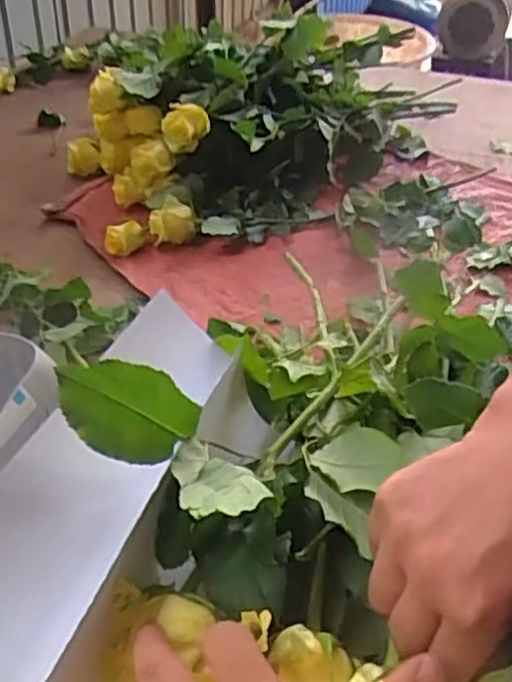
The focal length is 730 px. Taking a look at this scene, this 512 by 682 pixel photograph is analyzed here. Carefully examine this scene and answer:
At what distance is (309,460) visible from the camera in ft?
1.182

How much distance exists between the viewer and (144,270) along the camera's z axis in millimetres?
801

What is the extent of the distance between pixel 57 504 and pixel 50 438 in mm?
29

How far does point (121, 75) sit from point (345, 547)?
72.8 cm

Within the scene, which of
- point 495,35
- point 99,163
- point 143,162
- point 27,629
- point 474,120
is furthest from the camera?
point 495,35

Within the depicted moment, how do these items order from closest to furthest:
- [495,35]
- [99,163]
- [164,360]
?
[164,360]
[99,163]
[495,35]

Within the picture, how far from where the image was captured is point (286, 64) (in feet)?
3.108

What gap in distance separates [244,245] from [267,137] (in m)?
0.140

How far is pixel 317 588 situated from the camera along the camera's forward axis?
0.335 m

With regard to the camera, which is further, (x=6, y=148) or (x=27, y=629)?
(x=6, y=148)

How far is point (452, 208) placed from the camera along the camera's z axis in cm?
86.6

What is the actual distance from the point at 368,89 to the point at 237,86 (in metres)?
0.260

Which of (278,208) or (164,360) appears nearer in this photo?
(164,360)

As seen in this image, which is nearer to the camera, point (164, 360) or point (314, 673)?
point (314, 673)

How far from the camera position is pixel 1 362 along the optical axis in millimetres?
518

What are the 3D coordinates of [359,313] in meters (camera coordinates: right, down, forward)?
(0.104, -0.028, 0.737)

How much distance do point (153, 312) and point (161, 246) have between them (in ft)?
1.512

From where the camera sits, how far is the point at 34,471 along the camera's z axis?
31.0 centimetres

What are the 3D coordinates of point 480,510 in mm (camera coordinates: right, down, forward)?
(85, 64, 279)

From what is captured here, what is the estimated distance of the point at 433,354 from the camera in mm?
468

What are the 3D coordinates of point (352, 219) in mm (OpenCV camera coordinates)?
(107, -135, 817)

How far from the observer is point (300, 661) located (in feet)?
0.944

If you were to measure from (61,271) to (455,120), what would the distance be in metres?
0.612
